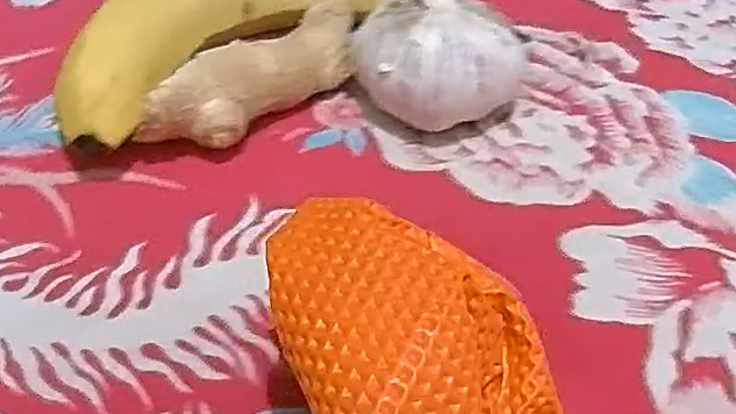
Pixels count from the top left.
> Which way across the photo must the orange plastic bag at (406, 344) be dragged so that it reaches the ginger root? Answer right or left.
Left
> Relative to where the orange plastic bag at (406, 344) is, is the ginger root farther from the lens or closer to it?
Farther
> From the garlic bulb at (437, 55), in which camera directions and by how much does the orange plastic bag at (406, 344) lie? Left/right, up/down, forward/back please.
7 millimetres to the left, 71 millimetres down and 107 millimetres back
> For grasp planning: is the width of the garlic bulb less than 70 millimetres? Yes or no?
Yes
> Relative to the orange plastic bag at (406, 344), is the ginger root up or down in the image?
Up
